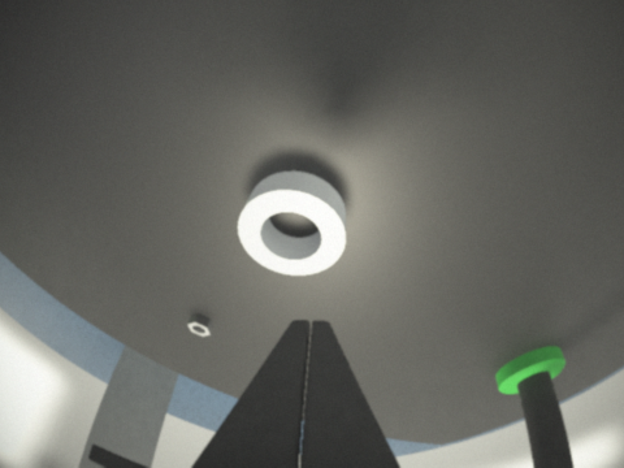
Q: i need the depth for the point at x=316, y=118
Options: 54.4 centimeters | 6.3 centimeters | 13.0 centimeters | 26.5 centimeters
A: 13.0 centimeters
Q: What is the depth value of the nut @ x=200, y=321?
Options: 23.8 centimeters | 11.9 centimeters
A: 23.8 centimeters
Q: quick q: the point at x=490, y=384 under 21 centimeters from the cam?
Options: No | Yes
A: No
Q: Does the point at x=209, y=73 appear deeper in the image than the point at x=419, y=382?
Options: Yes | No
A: No
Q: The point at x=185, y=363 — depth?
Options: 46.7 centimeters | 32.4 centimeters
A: 32.4 centimeters
